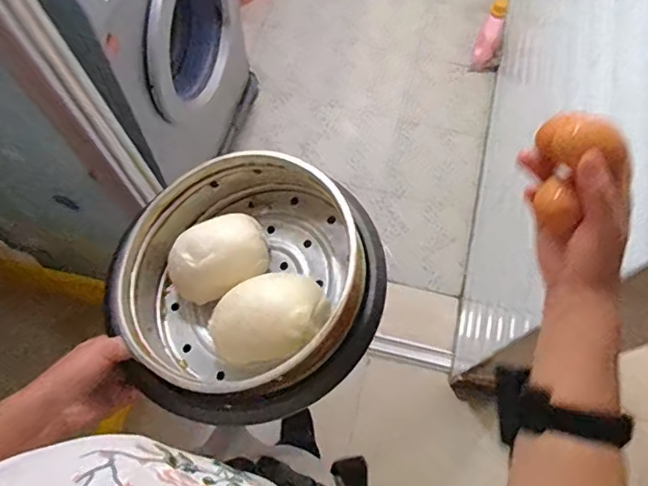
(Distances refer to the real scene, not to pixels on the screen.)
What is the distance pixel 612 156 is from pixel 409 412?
3.966 feet

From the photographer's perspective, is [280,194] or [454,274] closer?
[280,194]

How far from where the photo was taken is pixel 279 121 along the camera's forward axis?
1.756 metres

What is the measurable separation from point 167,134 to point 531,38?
40.86 inches

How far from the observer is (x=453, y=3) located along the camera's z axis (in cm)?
194.1

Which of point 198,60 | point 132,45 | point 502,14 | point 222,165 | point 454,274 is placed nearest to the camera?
point 222,165

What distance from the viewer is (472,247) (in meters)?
1.542

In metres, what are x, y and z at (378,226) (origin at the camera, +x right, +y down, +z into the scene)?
(0.169, -0.049, 1.585)

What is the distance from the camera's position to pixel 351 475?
56.2 cm

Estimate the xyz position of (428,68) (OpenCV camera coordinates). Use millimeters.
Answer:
(376, -623, 1841)

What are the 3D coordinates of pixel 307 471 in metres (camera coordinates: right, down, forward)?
(-0.015, 0.219, 0.500)

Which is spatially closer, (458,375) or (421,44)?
(458,375)

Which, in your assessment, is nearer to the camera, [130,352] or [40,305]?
[130,352]

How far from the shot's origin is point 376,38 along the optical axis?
1884 mm

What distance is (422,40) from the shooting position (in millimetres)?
1885

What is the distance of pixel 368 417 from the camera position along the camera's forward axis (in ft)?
4.818

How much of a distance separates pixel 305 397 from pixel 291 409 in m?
0.016

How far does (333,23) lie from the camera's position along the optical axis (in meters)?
1.903

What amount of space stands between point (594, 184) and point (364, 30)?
170.9cm

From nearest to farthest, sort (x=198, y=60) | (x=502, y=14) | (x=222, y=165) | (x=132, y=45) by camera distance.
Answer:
(x=222, y=165) < (x=132, y=45) < (x=198, y=60) < (x=502, y=14)

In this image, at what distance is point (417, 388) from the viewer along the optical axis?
144.8cm

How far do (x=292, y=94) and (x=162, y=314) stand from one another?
1.370 m

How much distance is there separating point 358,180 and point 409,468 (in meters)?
0.864
